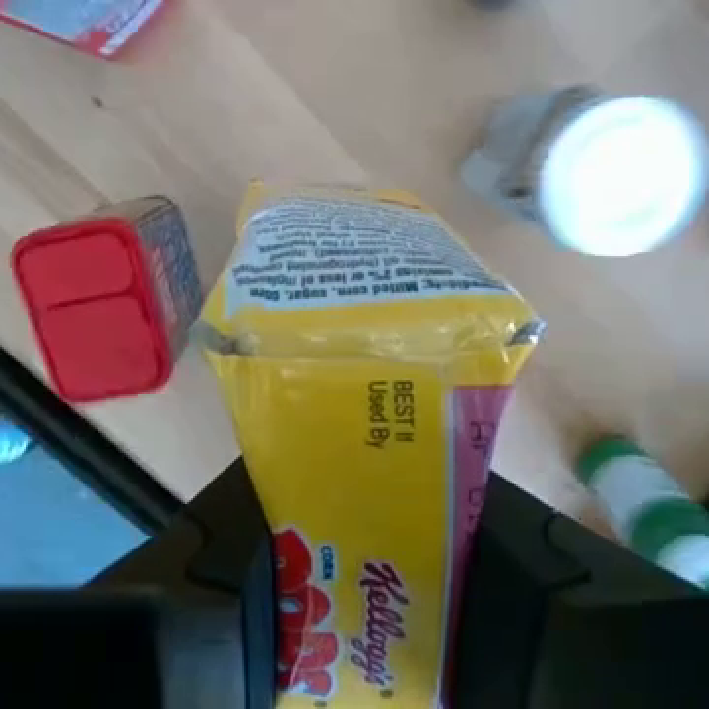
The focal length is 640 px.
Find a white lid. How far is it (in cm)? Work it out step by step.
Position in the image: (625, 170)
Opposite edges: (540, 176), (708, 176)
Size in the image = 708 - 540 = 168 px
Real size ≈ 4.7 cm
Depth = focal length * real size / size in the image = 640 * 4.7 / 168 = 17.9 cm
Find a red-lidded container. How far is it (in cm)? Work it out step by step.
Position in the image: (105, 266)
Opposite edges: (89, 217), (147, 390)
Size in the image = sqrt((147 - 89)^2 + (390 - 217)^2) = 182 px
Real size ≈ 6.5 cm
Depth = focal length * real size / size in the image = 640 * 6.5 / 182 = 22.9 cm
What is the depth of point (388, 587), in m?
0.075
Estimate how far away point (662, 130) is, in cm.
17.7
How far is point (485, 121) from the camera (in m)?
0.279
